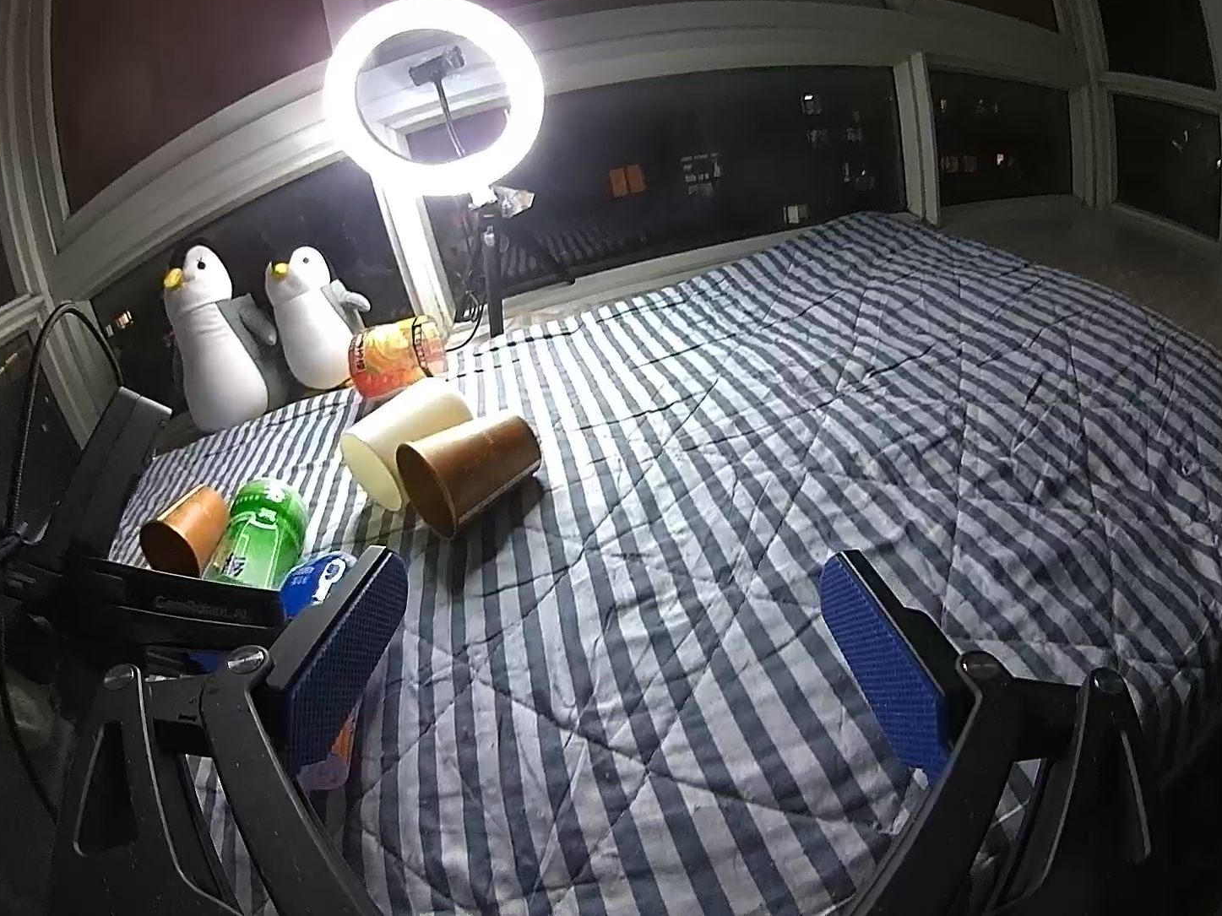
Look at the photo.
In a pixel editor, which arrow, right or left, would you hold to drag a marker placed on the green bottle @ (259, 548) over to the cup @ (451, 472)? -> right
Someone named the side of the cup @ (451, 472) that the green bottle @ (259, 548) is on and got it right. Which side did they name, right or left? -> left
